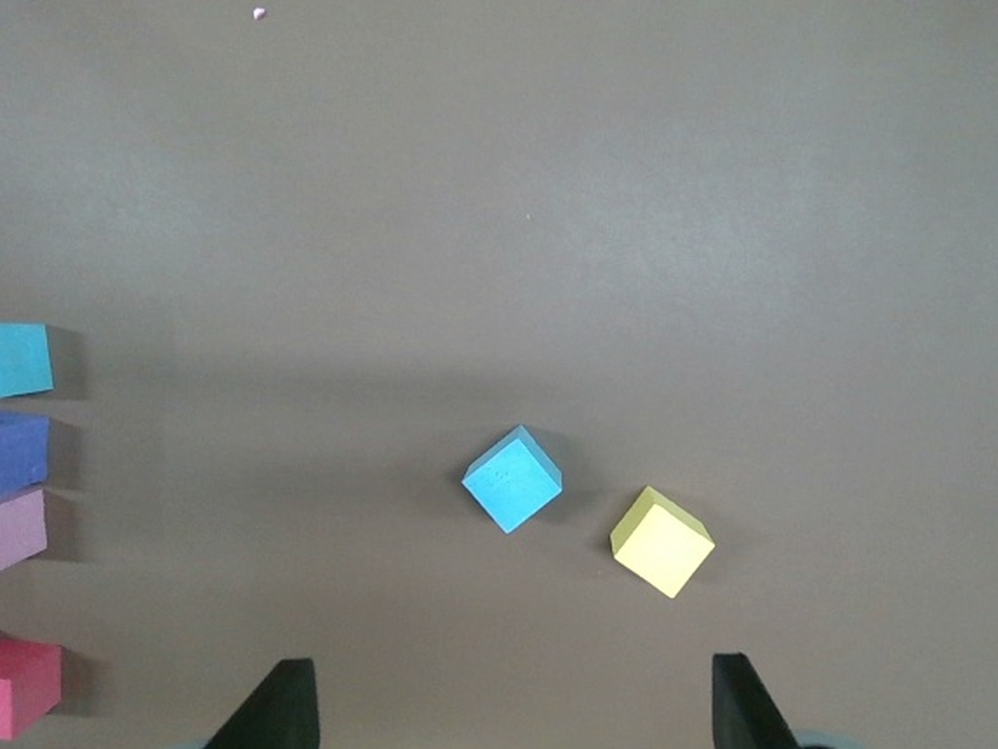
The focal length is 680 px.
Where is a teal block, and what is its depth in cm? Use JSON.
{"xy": [25, 351], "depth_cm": 57.0}
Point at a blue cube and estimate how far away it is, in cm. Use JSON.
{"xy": [515, 478], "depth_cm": 55.6}
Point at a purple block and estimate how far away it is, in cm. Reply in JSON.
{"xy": [25, 511], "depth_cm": 59.2}
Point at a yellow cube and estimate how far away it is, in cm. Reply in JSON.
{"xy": [658, 539], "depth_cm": 56.3}
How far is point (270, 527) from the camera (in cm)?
62.5
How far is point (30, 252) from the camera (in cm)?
58.0
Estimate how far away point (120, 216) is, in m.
0.574
